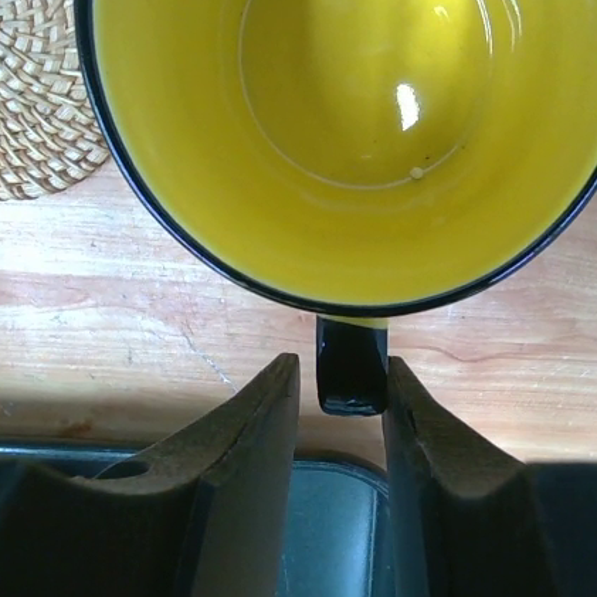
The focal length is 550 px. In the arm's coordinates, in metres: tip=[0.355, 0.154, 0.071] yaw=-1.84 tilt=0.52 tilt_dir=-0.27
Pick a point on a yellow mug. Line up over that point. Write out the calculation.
Yellow mug: at (365, 138)
Going straight down, the gripper lands at: (339, 370)
Error right in the picture ≈ 0.007 m
Error up in the picture ≈ 0.057 m
Picture right, in the arm's axes = (cos(yaw), sin(yaw)) = (cos(-1.84), sin(-1.84)) = (-0.266, -0.964)
Picture up, in the arm's axes = (-sin(yaw), cos(yaw)) = (0.964, -0.266)
Move = error right × picture right + error up × picture up = 0.007 × (-0.266, -0.964) + 0.057 × (0.964, -0.266) = (0.053, -0.022) m
Target = tip + move = (0.355, 0.154) + (0.053, -0.022) = (0.408, 0.132) m
Length of the move = √(0.053² + (-0.022)²) = 0.057 m
Lined up before moving (within 0.02 m)? 0.057 ≥ 0.02, so no
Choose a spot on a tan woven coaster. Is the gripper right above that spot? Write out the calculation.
Tan woven coaster: at (3, 125)
Going straight down, the gripper lands at: (339, 370)
Error right in the picture ≈ -0.107 m
Error up in the picture ≈ 0.062 m
Picture right, in the arm's axes = (cos(yaw), sin(yaw)) = (cos(-1.84), sin(-1.84)) = (-0.266, -0.964)
Picture up, in the arm's axes = (-sin(yaw), cos(yaw)) = (0.964, -0.266)
Move = error right × picture right + error up × picture up = -0.107 × (-0.266, -0.964) + 0.062 × (0.964, -0.266) = (0.088, 0.087) m
Target = tip + move = (0.355, 0.154) + (0.088, 0.087) = (0.443, 0.241) m
Length of the move = √(0.088² + 0.087²) = 0.124 m
Lined up (within 0.02 m)? 0.124 ≥ 0.02, so no
